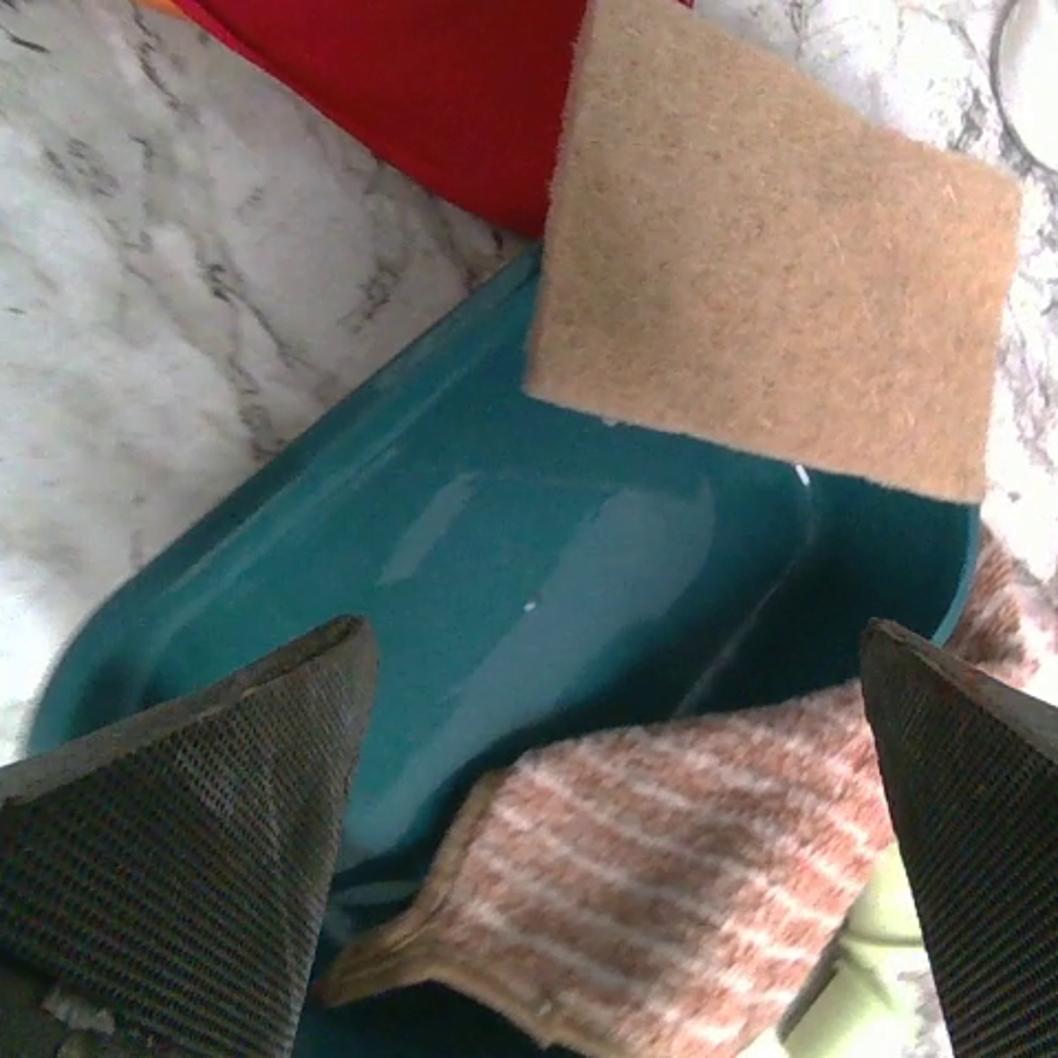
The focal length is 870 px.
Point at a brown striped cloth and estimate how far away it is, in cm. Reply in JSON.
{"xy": [640, 891], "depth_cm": 22.6}
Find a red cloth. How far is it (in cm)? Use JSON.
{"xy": [450, 87], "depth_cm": 23.7}
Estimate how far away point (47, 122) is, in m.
0.200
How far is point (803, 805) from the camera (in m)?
0.226
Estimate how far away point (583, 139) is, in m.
0.188
